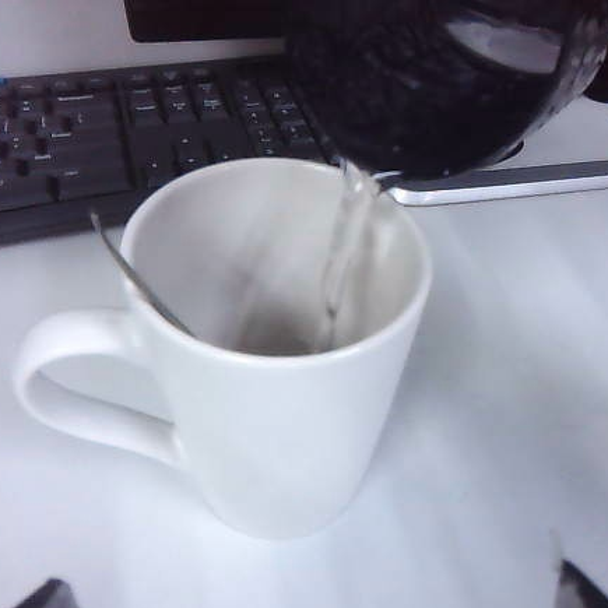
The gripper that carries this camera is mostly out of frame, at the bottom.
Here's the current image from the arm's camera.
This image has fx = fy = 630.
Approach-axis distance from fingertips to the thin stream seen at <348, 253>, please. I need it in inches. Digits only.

5.4

